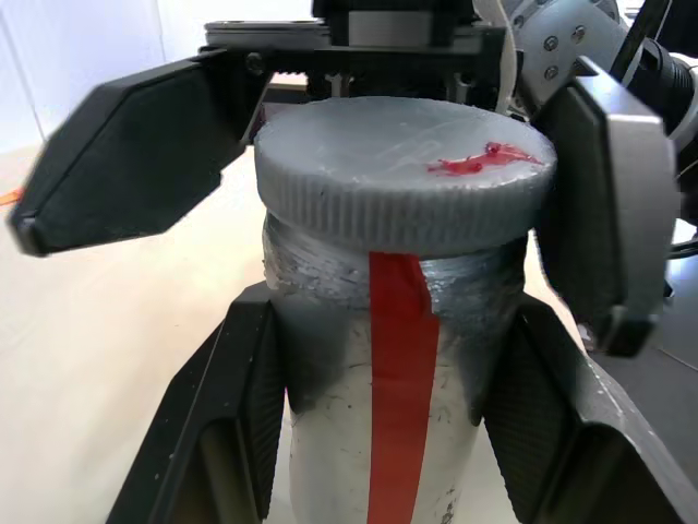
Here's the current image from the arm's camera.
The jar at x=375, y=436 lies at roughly 7.3 centimeters from the camera.
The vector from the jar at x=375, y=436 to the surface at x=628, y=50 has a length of 17.9 centimeters.
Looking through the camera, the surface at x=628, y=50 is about 16.7 centimeters away.
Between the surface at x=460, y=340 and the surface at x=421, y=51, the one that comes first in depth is the surface at x=460, y=340.
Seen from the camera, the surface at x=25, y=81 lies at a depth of 68.2 centimeters.
